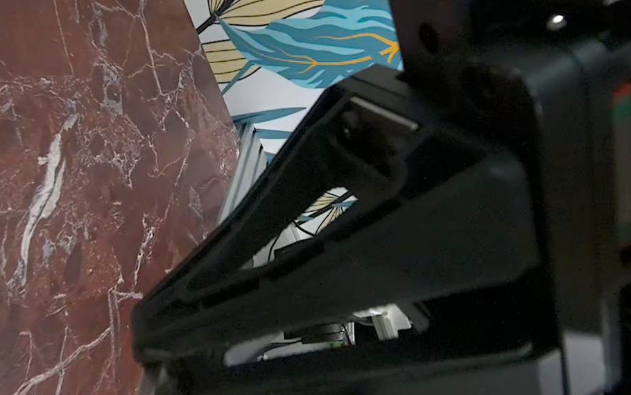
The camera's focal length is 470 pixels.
Operator: the depth at the spot at x=390, y=288? A rough figure will do.
Robot: 9 cm
Operator: Which object lies further away from the lens, the spot at x=87, y=213 or the spot at x=148, y=91?
Robot: the spot at x=148, y=91
Operator: how far away is the spot at x=390, y=288 from the spot at x=573, y=221
A rough figure will do.
Robot: 3 cm
